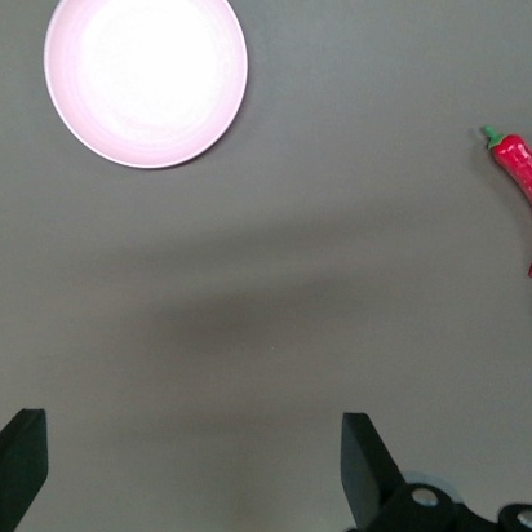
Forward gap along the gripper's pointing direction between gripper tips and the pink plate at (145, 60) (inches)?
13.8 inches along the approach axis.
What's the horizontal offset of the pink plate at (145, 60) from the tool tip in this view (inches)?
About 2.8 inches left, I think.
